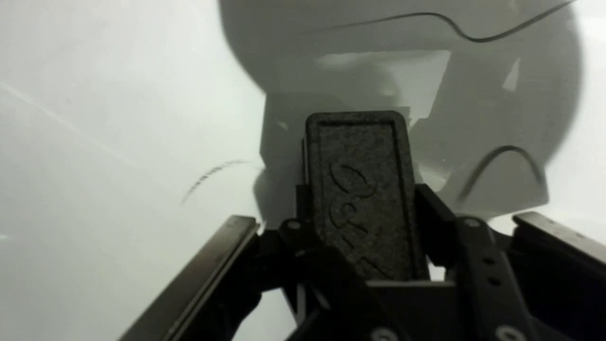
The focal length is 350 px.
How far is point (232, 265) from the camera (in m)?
0.100
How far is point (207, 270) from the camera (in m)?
0.098
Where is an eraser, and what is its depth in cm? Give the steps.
Pixel: (362, 161)
Edge pixels: (311, 205), (414, 189)
Span in pixels = √((414 − 311)² + (205 − 189)²) = 104 px
Physical span ≈ 4.6 cm
Distance from the camera = focal length × physical span ÷ span in pixels = 350 × 4.6 ÷ 104 = 15.5 cm
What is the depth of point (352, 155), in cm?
16.0
